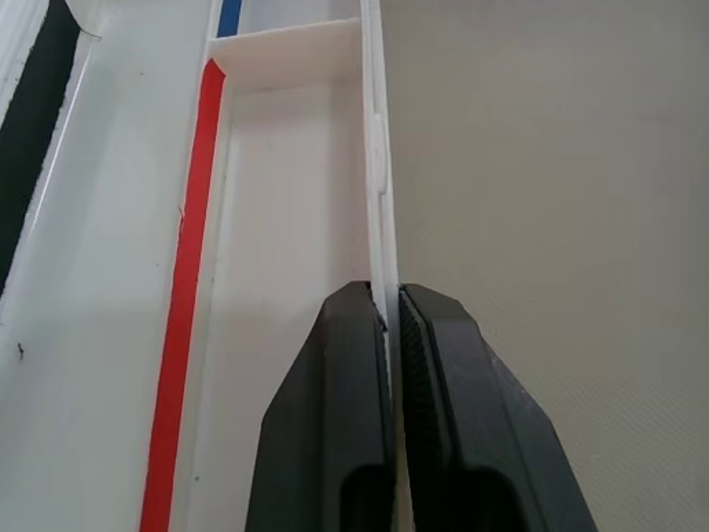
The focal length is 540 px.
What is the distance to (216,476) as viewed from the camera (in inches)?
3.70

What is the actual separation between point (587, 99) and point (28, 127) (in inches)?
5.58

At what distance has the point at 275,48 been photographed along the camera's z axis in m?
0.13

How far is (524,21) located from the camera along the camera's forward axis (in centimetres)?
15.2

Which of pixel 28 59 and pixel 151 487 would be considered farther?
pixel 28 59

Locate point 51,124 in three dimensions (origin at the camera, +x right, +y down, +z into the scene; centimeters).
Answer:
(-8.1, -3.8, 14.4)

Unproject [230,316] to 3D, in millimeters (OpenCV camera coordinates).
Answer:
(-26, 10, 113)

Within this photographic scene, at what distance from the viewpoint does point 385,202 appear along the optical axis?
0.321 feet

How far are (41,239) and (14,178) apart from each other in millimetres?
17

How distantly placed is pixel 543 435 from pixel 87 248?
0.355 ft

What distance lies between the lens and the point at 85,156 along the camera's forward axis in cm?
14.1

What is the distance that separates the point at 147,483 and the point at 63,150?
0.09m

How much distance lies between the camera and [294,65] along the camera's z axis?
0.14 m

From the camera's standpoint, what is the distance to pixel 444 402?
0.07 m

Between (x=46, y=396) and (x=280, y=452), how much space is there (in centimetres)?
7.4

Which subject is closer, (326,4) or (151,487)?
(151,487)

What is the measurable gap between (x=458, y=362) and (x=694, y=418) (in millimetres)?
55

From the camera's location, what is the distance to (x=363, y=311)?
0.08 meters

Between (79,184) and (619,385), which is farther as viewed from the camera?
(79,184)

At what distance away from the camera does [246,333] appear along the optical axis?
0.360 ft

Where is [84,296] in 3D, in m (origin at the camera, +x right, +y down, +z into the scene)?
(-0.060, 0.007, 0.120)
